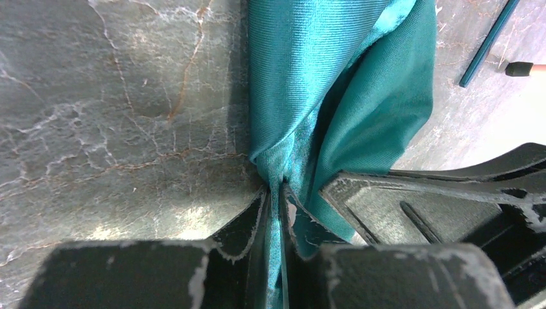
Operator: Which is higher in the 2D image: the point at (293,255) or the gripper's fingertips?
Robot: the gripper's fingertips
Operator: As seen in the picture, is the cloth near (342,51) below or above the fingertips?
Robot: above
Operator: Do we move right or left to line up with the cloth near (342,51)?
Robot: right
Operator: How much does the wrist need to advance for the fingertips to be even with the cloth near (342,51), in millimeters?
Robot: 7
